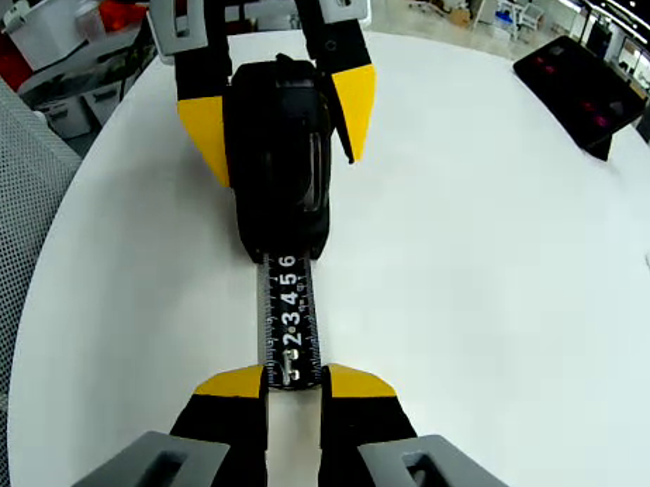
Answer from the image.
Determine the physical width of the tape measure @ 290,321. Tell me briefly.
roughly 2.3 cm
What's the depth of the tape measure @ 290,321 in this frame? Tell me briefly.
Approximately 13.0 cm.
